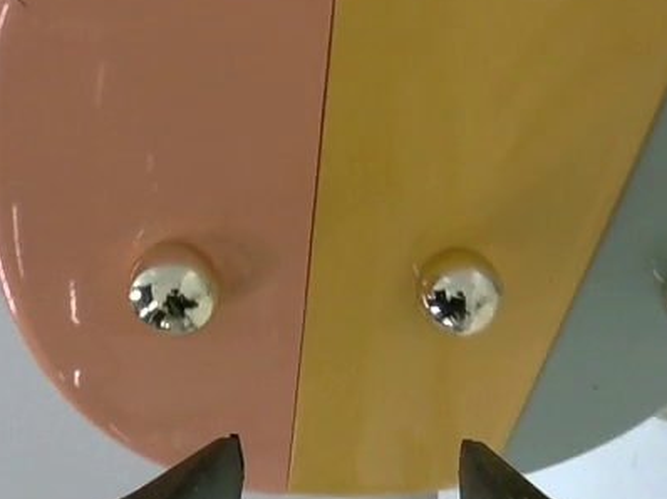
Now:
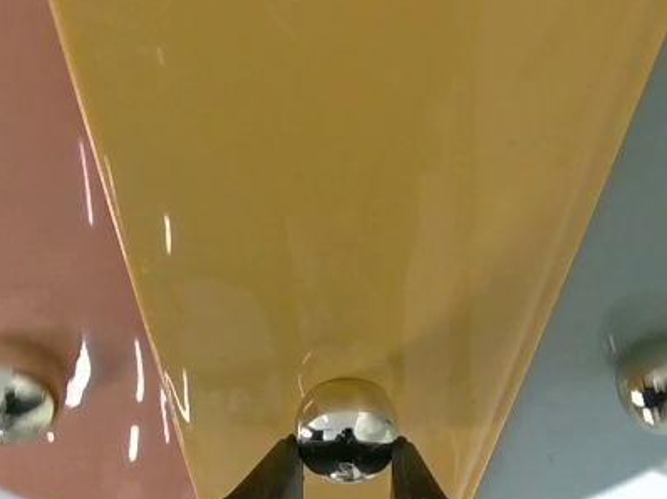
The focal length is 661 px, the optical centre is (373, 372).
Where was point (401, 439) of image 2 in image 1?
moved
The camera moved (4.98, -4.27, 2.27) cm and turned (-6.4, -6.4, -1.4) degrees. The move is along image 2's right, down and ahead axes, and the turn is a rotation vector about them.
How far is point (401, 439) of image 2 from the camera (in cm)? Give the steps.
Match in image 1: it moved, so can't triangulate
Depth by eye ≈ 14.6 cm
